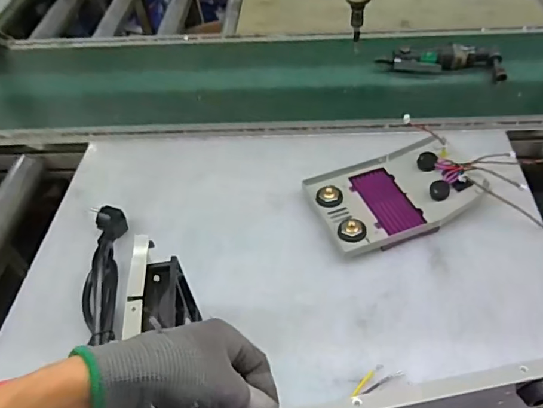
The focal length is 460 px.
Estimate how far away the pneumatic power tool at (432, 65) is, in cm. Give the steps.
Edges: (374, 60), (506, 72)
Physical span across the line of sight ≈ 25.4 cm
Apparent span = √((506 - 374)² + (72 - 60)²) = 133 px
Depth = focal length × physical span / apparent span = 460 × 25.4 / 133 = 87.8 cm
